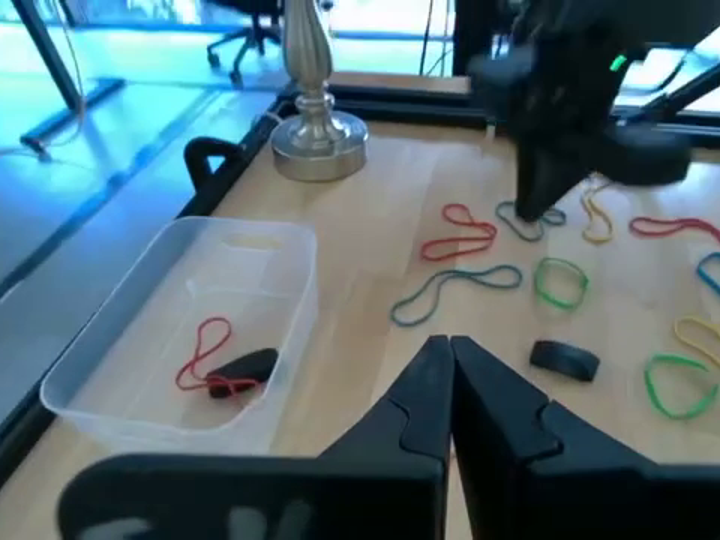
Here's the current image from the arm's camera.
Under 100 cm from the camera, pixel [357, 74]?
yes
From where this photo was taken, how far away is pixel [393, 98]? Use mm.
Roughly 735 mm.
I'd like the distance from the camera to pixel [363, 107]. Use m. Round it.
Estimated at 0.72 m.
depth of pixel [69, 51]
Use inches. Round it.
126 in, roughly.
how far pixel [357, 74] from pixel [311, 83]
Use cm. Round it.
Around 28 cm, point to point.
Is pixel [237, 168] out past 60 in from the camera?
no
